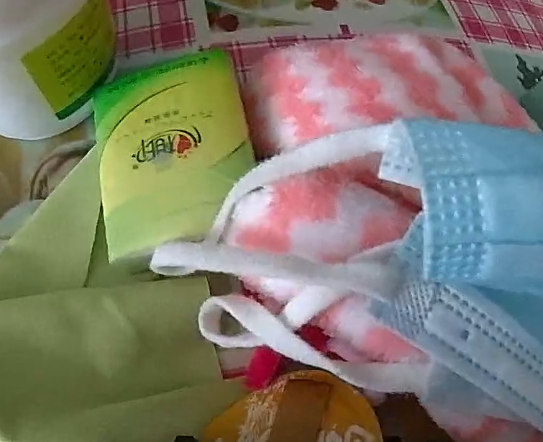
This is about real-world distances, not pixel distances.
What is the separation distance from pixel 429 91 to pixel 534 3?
0.177 meters

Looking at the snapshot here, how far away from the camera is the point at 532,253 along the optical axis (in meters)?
0.071

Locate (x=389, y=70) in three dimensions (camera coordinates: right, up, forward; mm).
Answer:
(33, 46, 121)

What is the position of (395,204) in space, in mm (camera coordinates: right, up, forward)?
(29, 5, 101)

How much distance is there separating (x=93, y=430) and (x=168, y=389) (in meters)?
0.027

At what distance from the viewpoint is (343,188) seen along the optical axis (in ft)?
0.330

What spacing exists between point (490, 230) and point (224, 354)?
0.291 feet

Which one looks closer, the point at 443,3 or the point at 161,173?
the point at 161,173

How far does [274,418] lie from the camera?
11.0 centimetres

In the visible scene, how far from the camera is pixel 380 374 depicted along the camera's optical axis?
0.093 meters

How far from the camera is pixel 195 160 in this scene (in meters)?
0.127

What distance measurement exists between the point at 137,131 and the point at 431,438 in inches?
5.45

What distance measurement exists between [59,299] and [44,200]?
4.1cm

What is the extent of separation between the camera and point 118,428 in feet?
0.341

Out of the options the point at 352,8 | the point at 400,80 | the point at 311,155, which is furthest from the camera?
the point at 352,8

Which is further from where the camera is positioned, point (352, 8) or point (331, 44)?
point (352, 8)

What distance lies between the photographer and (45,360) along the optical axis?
11.0 cm

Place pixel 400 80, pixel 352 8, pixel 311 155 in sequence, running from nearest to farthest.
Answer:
pixel 311 155
pixel 400 80
pixel 352 8

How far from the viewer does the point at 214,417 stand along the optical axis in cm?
11.4

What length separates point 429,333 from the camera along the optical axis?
0.279ft

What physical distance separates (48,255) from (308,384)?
0.301 ft

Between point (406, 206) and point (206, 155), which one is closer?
point (406, 206)

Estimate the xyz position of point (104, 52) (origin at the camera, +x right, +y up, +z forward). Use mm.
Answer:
(-54, 59, 133)
